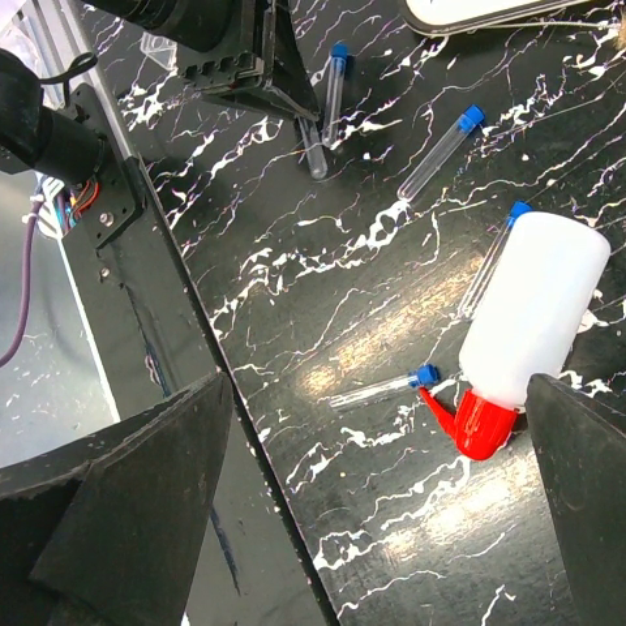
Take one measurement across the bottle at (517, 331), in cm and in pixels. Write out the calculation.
Physical size ≈ 14.6 cm
Opposite edges: (455, 441), (580, 223)
Size in the image = sqrt((580 - 455)^2 + (441 - 223)^2) = 251 px
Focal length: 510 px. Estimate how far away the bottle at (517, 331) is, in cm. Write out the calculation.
Distance from the camera = focal length * physical size / size in the image = 510 * 14.6 / 251 = 29.7 cm
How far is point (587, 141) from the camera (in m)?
0.34
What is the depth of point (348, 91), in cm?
42.6
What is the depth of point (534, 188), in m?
0.35
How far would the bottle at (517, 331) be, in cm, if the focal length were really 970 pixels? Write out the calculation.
Distance from the camera = focal length * physical size / size in the image = 970 * 14.6 / 251 = 56.4 cm
